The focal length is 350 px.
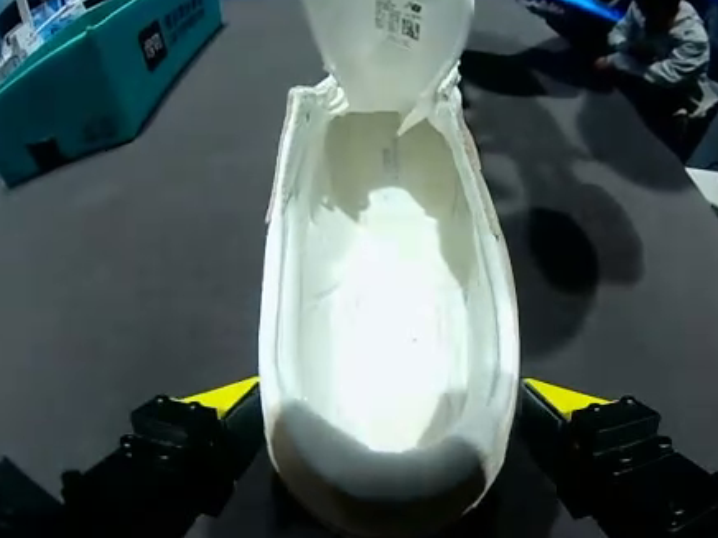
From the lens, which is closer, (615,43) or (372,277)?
(372,277)

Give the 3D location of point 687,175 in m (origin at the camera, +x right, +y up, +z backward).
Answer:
(0.347, 0.102, -0.238)

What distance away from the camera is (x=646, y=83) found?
924 millimetres

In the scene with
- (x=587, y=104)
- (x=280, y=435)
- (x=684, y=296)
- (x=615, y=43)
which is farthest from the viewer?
(x=615, y=43)

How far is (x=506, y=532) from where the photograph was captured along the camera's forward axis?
121 millimetres

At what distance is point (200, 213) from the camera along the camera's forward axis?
23.9cm

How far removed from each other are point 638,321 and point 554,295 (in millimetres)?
65

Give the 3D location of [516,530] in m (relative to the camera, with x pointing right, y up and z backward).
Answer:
(0.070, -0.129, -0.121)

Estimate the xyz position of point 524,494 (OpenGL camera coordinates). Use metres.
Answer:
(0.076, -0.113, -0.131)

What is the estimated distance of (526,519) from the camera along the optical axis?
12.3cm

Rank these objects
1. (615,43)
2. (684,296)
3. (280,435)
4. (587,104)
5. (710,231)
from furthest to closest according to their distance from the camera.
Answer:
1. (615,43)
2. (587,104)
3. (710,231)
4. (684,296)
5. (280,435)

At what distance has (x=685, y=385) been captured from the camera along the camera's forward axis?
5.47 inches

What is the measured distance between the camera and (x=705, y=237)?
0.195 metres

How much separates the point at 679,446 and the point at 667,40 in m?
1.623

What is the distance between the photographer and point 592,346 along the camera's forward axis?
6.50 inches

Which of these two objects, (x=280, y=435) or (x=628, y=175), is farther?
(x=628, y=175)

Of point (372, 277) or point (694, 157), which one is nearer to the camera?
point (372, 277)

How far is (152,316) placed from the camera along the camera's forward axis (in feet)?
0.647

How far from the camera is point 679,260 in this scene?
0.614ft

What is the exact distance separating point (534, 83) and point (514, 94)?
0.169 feet

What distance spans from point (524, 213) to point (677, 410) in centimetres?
17.4

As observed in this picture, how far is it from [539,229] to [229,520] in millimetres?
257

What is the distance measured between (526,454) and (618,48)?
176.6 cm
